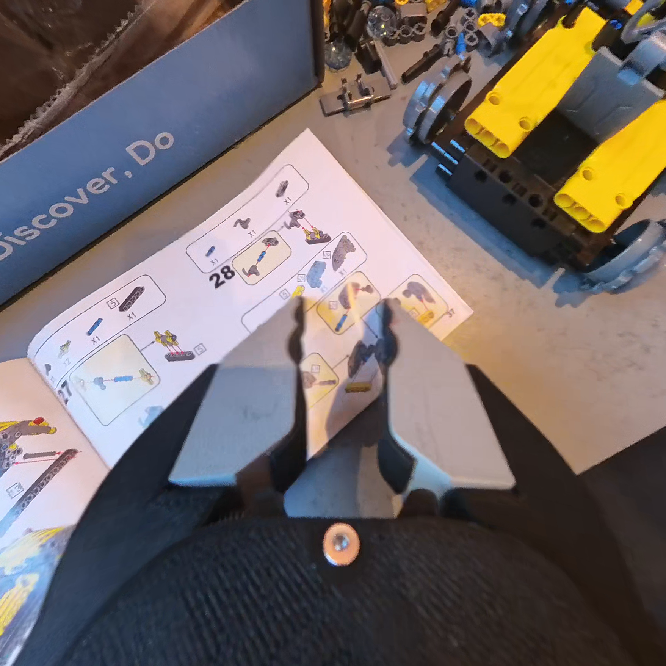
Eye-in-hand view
Give the depth of the vehicle at pixel (571, 144) relative to the camera. Use centimetres. 12.6
Give the depth of the blue box at pixel (138, 125) relative to the camera. Use centimetres. 12.6
Give the depth of the open instruction booklet at pixel (217, 282) relative to the camera. Use centimetres. 15.8
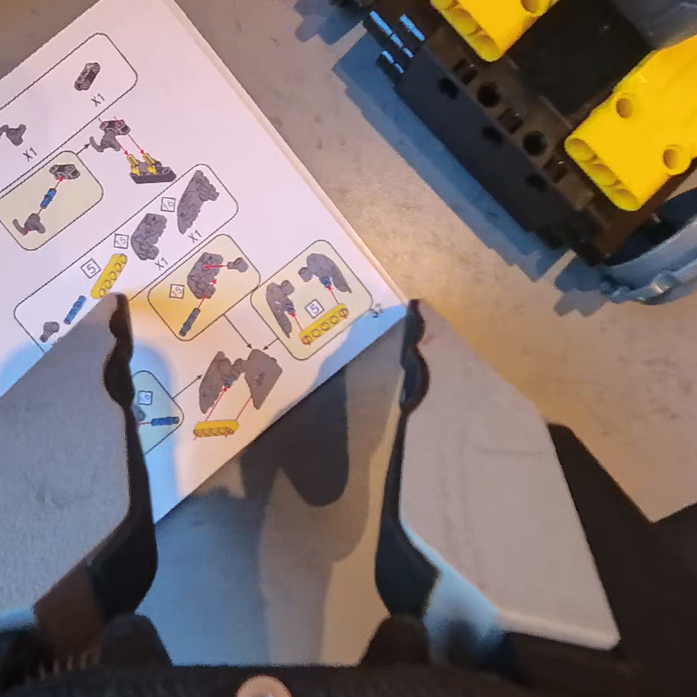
Give the depth of the manual at pixel (24, 237) relative to the camera. Use centimetres. 13.8
Give the depth of the vehicle at pixel (589, 49) relative to the camera. Use centimetres. 13.6
Give the depth of the spot at pixel (192, 370) relative to the camera. Use centimetres. 15.0
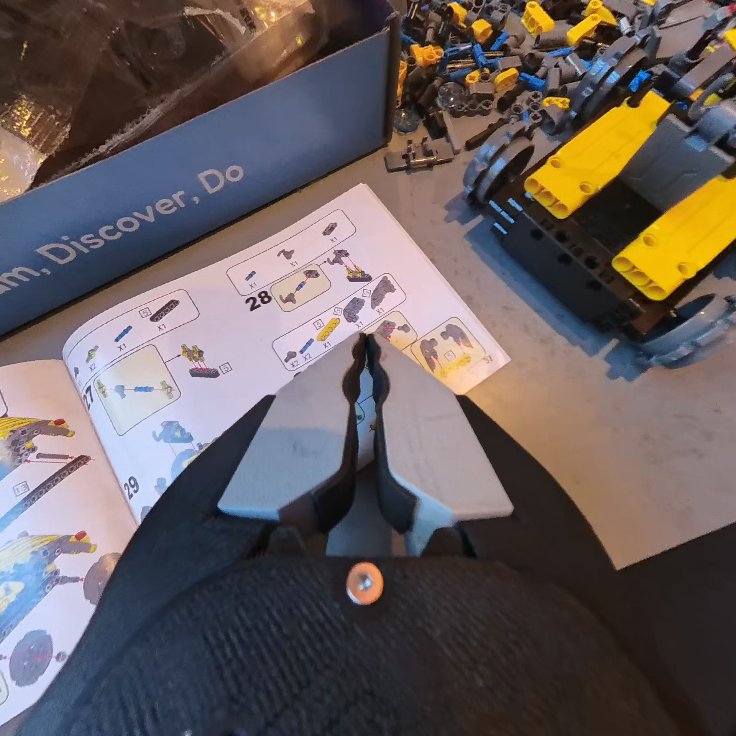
Give the depth of the open dark blue box at pixel (199, 159) relative to the camera. Use centimetres. 13.1
Give the depth of the open instruction booklet at pixel (239, 318) relative to the camera. Use centimetres. 15.6
Give the depth of the spot at pixel (69, 425) relative to the camera. Use centimetres. 14.1
